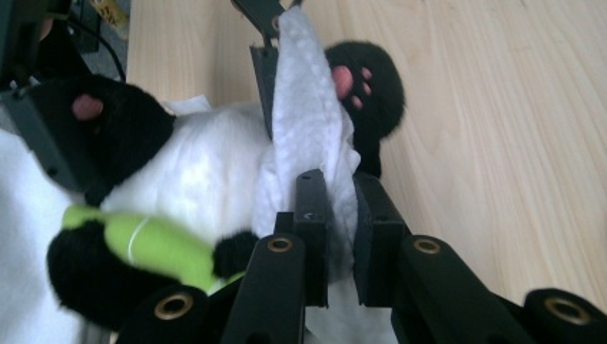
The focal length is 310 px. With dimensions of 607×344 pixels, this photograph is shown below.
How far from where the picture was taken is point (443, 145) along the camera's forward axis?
0.230 metres

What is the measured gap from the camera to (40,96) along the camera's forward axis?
0.343 ft

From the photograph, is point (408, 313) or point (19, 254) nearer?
point (408, 313)

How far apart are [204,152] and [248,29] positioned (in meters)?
0.190

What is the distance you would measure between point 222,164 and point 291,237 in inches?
2.54

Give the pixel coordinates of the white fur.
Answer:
(199, 178)

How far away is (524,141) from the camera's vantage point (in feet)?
0.744

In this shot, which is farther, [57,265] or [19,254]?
[19,254]

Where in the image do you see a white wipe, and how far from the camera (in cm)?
(308, 108), 8.4 cm

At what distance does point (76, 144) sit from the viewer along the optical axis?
0.385ft

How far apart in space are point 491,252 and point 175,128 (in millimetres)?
207

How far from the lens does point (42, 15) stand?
0.103 metres

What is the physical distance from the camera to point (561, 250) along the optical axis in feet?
0.665

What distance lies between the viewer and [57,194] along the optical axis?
0.290m

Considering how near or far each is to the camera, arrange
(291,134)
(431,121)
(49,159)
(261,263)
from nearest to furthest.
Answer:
(261,263) → (291,134) → (49,159) → (431,121)

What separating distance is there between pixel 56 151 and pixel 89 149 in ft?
0.047

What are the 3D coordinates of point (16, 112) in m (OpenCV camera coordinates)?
(-0.095, -0.020, 0.103)

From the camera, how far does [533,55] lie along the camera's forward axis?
0.248 m

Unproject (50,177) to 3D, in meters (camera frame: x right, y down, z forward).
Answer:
(-0.093, 0.002, 0.113)
